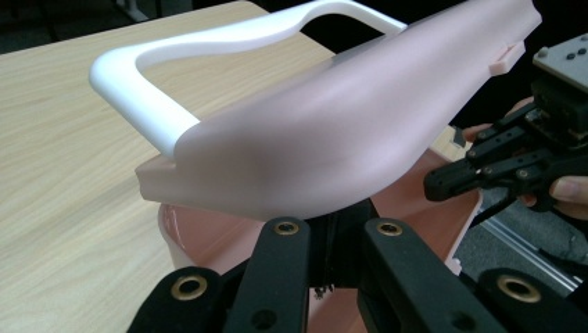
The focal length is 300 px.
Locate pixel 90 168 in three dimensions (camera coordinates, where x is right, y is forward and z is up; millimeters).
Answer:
(-223, 328, -2)

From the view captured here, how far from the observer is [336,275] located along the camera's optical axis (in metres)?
0.083

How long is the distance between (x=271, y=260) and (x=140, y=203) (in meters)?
0.297

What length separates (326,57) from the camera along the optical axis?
1.927 ft

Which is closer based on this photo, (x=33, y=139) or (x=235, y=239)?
(x=235, y=239)

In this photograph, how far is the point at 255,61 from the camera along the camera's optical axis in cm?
52.7

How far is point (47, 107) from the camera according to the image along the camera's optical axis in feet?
1.204

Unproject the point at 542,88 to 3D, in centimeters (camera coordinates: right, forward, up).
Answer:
(18.2, 21.8, 5.7)

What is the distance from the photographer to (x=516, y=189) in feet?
0.766

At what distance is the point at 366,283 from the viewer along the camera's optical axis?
76 millimetres

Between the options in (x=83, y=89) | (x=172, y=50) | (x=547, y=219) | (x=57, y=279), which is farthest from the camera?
(x=547, y=219)

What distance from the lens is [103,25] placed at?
60.29 inches

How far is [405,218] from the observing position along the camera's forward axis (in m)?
0.322

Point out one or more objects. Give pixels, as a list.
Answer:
- lid (333, 139)

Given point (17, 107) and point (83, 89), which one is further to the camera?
point (83, 89)

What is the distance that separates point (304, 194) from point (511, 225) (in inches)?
61.63

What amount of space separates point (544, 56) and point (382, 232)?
23.4cm

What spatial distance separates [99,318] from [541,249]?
1584mm
